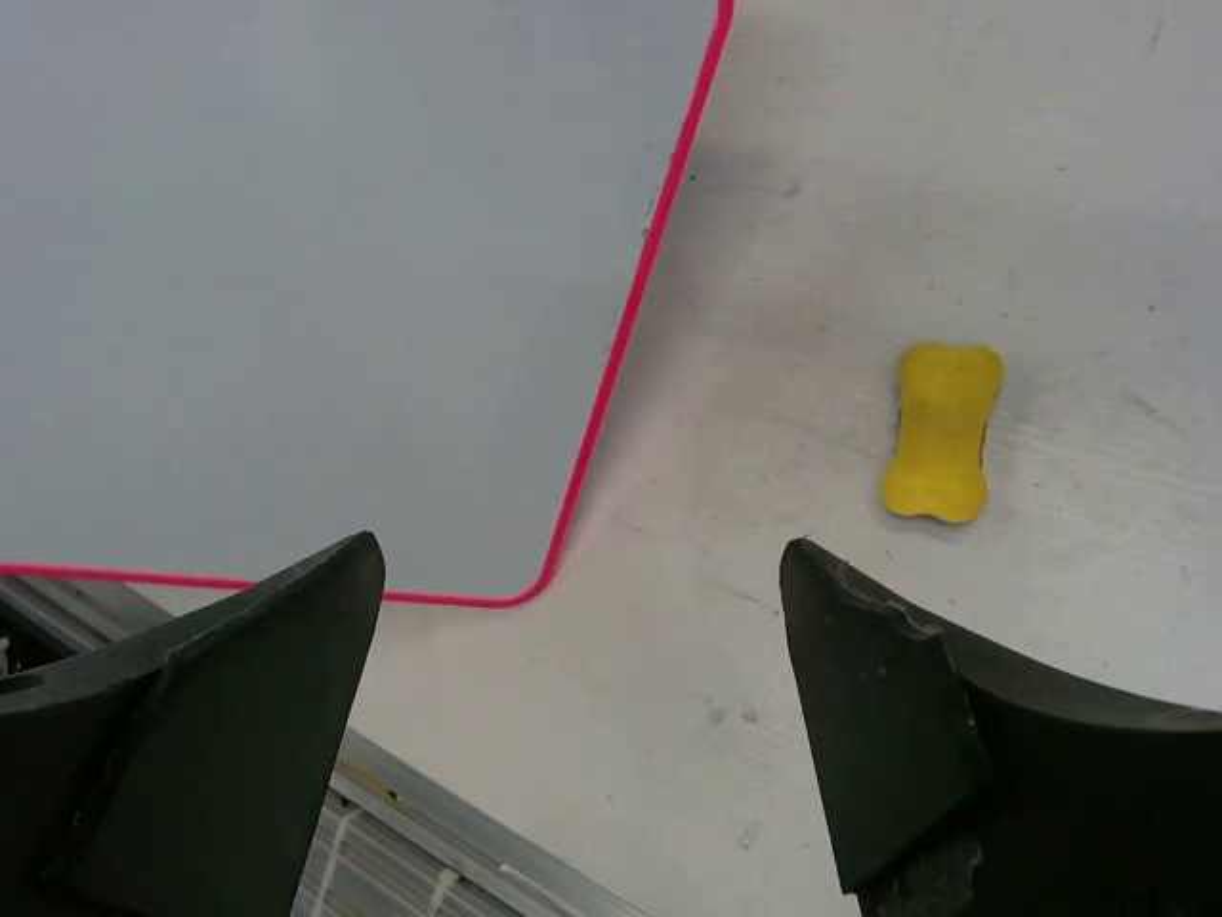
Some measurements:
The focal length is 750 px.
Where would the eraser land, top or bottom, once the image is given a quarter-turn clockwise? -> Bottom
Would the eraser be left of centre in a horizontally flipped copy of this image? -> Yes
